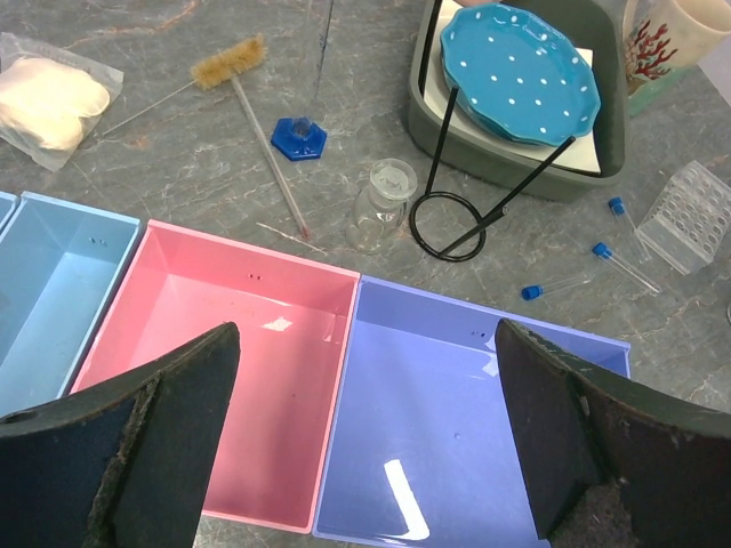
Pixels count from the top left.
Tell me the distance from the camera to the surface at 390,437. Answer in m. No need to be exact. Digits only.

0.35

Using depth, how far is the surface at 390,437 from the surface at 370,352? Answer in m. No need to be exact. Digits only.

0.07

Camera-wise, the surface at 208,513 or the surface at 21,210, which is closer?

surface at 208,513

